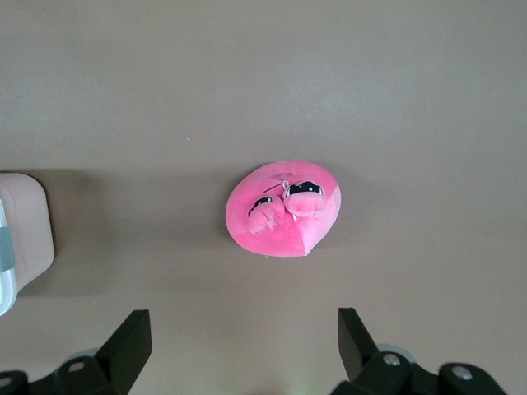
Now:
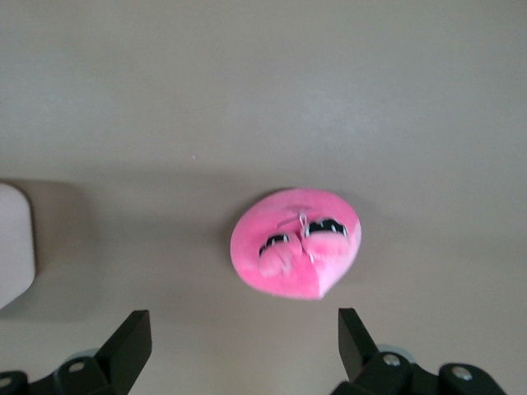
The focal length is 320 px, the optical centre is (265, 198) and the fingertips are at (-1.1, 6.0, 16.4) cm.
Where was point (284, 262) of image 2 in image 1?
[268, 218]
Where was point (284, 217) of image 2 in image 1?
[269, 184]
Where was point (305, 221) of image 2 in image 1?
[287, 186]
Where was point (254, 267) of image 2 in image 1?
[245, 228]
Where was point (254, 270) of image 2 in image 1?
[245, 231]
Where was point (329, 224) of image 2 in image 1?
[307, 185]
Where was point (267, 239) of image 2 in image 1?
[254, 202]
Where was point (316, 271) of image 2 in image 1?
[299, 229]
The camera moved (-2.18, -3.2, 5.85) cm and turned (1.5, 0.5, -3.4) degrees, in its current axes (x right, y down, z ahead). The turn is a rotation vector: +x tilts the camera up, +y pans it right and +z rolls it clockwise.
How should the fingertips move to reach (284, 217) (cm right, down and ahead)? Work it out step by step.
Same point in image 1: (269, 184)
Lens distortion: small
With the camera's turn undone = (269, 184) rotated by (-1.5, -0.5, 3.4) degrees = (267, 193)
Shift in y = 193 − 217 = -24 px
Pixels from centre = 193 − 198 = -5 px
Depth = (focal length × move down − pixels from centre × move ahead) / shift = (320 × (-3.2) − (-5) × 5.85) / (-24) = (-1024 − (-29.25)) / (-24) = -994.75 / (-24) = 41.4 cm
Right of the camera = (x − centre x) × depth / focal length = (284 − 265) × 41.4 / 320 = 2.5 cm
Down from the camera = (y − centre y) × depth / focal length = (217 − 198) × 41.4 / 320 = 2.5 cm
Offset = (right, down, depth) − fingertips = (2.5, 2.5, 41.4) − (-1.1, 6.0, 16.4) = (3.6, -3.5, 25.0) cm
Between the fingers? no
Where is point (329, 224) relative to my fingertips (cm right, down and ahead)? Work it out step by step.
Same point in image 1: (307, 185)
Lens distortion: small
With the camera's turn undone = (307, 185) rotated by (-1.5, -0.5, 3.4) degrees = (305, 196)
Shift in y = 196 − 224 = -28 px
Pixels from centre = 196 − 198 = -2 px
Depth = (focal length × move down − pixels from centre × move ahead) / shift = (320 × (-3.2) − (-2) × 5.85) / (-28) = (-1024 − (-11.7)) / (-28) = -1012.3 / (-28) = 36.2 cm
Right of the camera = (x − centre x) × depth / focal length = (329 − 265) × 36.2 / 320 = 7.2 cm
Down from the camera = (y − centre y) × depth / focal length = (224 − 198) × 36.2 / 320 = 2.9 cm
Offset = (right, down, depth) − fingertips = (7.2, 2.9, 36.2) − (-1.1, 6.0, 16.4) = (8.3, -3.1, 19.8) cm
Between the fingers? no
